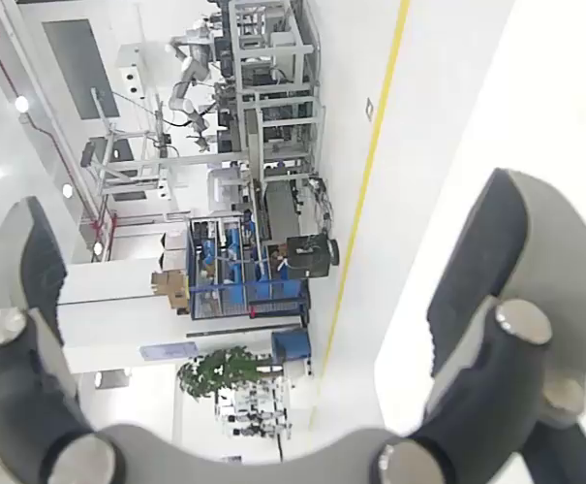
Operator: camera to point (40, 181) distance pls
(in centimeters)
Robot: About 636.9 cm.
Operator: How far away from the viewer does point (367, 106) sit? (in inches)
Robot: Looks like 109.5 in.
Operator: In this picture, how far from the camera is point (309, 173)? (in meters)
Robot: Depth: 4.506 m.
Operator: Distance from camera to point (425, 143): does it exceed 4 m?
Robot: No.
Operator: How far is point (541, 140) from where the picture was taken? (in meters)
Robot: That's 0.329 m.
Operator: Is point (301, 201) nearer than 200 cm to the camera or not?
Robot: No.
